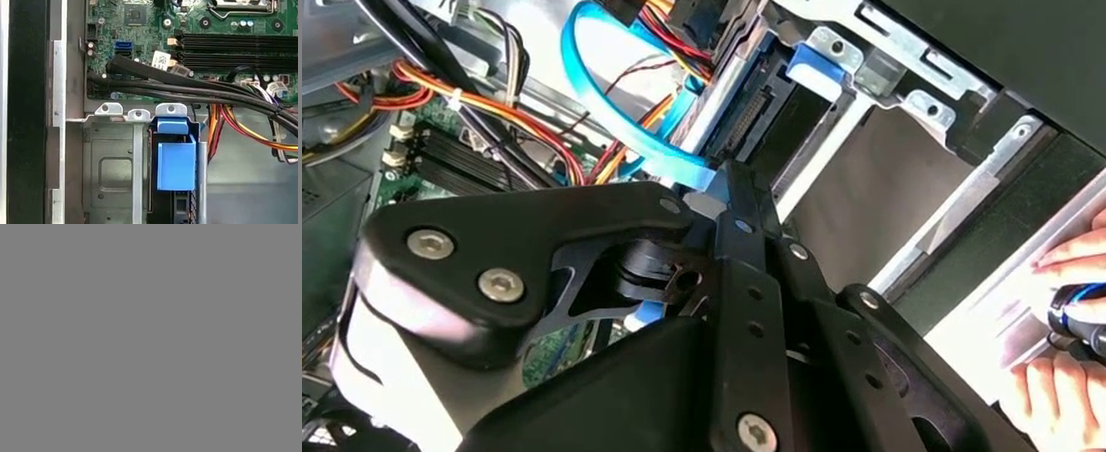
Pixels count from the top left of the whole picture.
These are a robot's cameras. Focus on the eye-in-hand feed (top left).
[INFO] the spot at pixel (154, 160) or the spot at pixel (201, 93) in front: the spot at pixel (154, 160)
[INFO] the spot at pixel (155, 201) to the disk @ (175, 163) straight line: 1 in
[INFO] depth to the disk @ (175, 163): 7 in
